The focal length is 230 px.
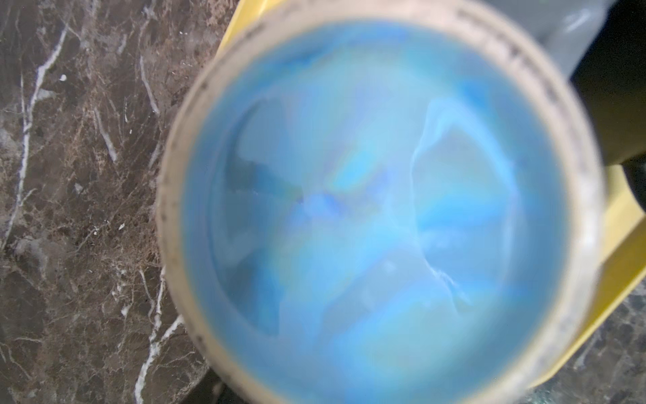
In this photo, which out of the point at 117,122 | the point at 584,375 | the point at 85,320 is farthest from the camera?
the point at 85,320

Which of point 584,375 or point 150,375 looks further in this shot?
point 150,375

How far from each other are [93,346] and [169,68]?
0.240m

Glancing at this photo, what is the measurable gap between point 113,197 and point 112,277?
0.213 ft

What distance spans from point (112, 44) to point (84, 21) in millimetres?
30

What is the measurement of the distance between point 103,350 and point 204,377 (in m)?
0.101

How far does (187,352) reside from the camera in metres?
0.189

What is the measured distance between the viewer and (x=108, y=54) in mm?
176

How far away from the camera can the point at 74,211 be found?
0.195 metres

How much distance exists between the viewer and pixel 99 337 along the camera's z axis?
20.4cm

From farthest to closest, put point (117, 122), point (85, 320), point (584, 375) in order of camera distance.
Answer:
1. point (85, 320)
2. point (117, 122)
3. point (584, 375)

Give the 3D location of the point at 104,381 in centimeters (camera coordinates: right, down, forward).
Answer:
(-20.0, 15.5, 20.8)

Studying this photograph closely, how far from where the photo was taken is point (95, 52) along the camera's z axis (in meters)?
0.177

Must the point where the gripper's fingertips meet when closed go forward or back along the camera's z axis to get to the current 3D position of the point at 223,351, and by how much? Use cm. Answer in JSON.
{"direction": "back", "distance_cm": 3.6}

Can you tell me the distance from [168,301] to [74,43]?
20.8 centimetres

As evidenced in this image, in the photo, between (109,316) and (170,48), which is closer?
(170,48)

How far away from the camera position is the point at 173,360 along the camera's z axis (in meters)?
0.193

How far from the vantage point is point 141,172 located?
181mm

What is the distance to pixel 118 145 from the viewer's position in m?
0.182

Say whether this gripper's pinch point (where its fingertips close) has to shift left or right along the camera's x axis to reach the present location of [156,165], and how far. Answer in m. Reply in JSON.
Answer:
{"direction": "left", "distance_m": 0.128}

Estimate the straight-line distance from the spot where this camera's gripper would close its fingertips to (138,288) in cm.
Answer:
18.3

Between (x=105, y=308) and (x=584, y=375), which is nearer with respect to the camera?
(x=584, y=375)

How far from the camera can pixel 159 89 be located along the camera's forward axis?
17.1 centimetres

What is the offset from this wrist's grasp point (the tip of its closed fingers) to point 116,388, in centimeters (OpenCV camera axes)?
(-18.6, 10.8, 11.2)

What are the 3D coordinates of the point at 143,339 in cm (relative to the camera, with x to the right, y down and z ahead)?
(-15.4, 11.1, 19.6)

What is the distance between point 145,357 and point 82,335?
0.220 ft

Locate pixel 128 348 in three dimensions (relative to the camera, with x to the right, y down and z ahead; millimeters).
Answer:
(-170, 121, 200)
